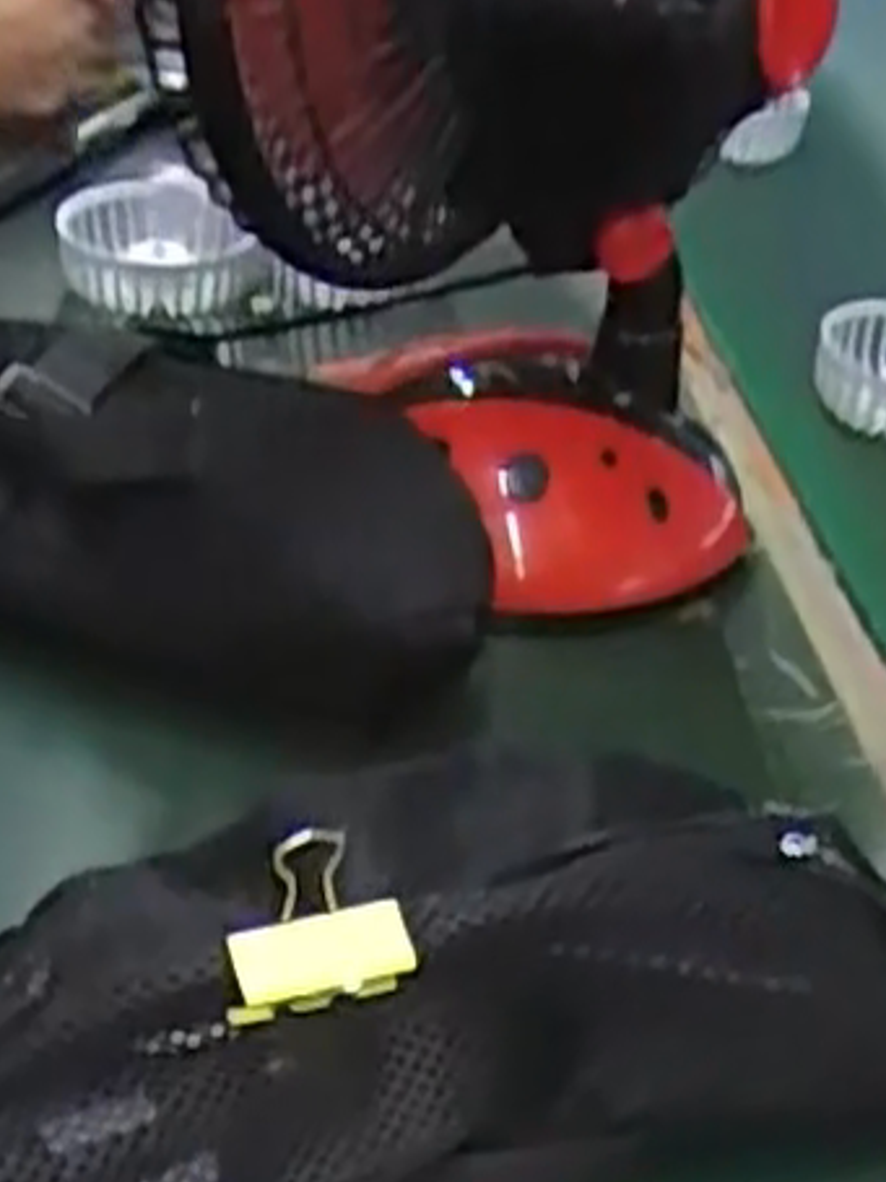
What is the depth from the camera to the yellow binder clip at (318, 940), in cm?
42.0
